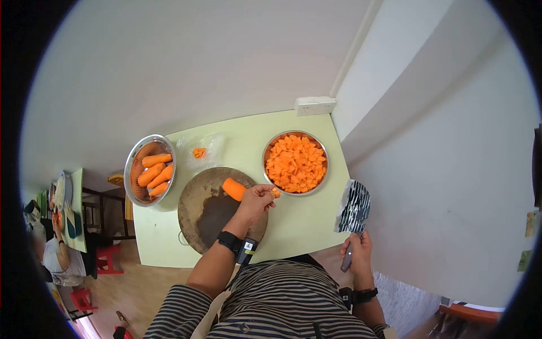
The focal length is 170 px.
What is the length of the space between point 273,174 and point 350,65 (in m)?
0.461

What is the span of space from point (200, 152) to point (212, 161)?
7.1 centimetres

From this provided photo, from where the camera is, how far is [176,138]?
22.15 inches

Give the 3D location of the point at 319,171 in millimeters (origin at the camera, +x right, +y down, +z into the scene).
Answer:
(132, 13, 625)

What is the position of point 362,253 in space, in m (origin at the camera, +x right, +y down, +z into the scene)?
(0.201, 0.217, 0.370)

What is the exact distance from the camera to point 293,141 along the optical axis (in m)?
0.646

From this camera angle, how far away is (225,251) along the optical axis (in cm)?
33.7

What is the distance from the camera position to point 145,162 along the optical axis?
56.0cm

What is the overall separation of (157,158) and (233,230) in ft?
1.594

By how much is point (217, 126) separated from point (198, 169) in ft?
0.649

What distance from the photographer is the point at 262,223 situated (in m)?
0.557

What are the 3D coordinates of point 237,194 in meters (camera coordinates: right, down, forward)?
(-0.149, 0.089, 0.554)

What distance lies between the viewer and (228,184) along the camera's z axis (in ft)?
1.836

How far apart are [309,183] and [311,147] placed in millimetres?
135

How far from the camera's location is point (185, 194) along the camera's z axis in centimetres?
55.7

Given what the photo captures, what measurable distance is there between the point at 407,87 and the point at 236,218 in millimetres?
566

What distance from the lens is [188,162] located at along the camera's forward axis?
0.578 metres

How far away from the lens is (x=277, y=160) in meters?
0.609
